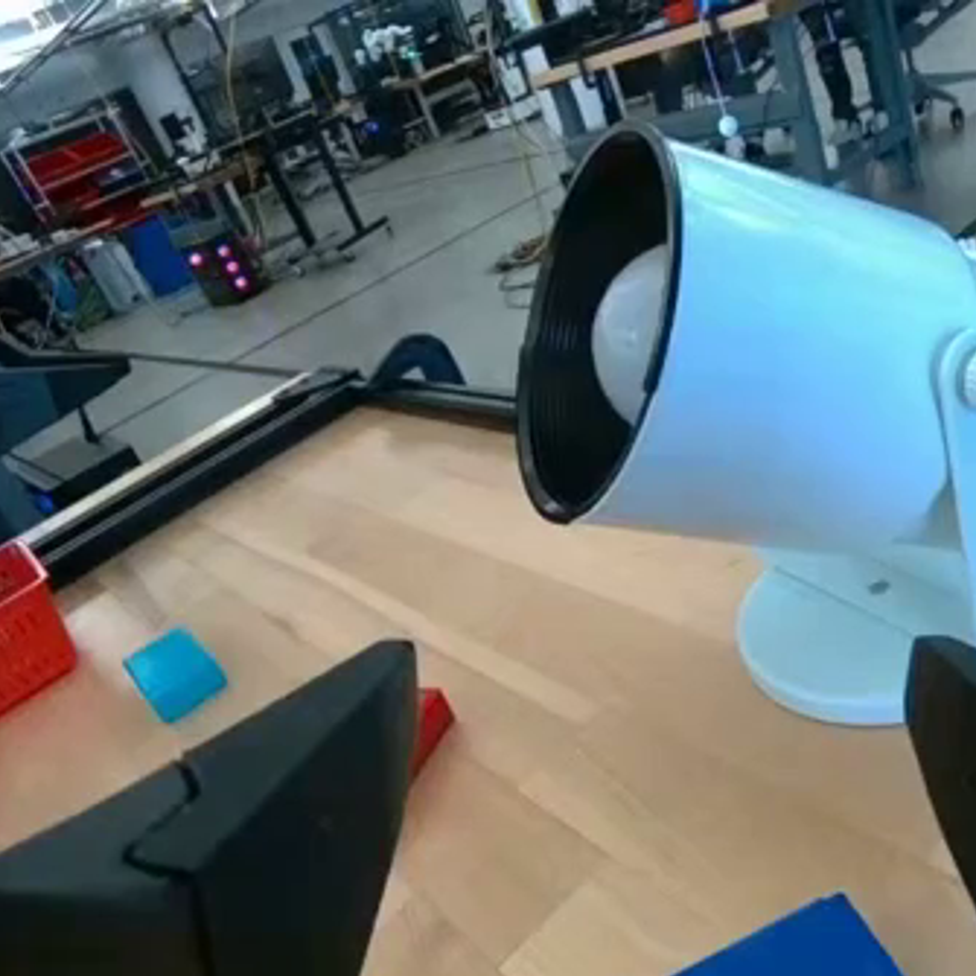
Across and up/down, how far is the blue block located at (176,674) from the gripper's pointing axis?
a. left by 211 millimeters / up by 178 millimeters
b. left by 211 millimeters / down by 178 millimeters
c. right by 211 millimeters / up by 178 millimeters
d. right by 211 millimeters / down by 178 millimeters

b

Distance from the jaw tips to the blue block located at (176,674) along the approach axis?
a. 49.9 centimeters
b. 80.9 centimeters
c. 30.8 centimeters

c

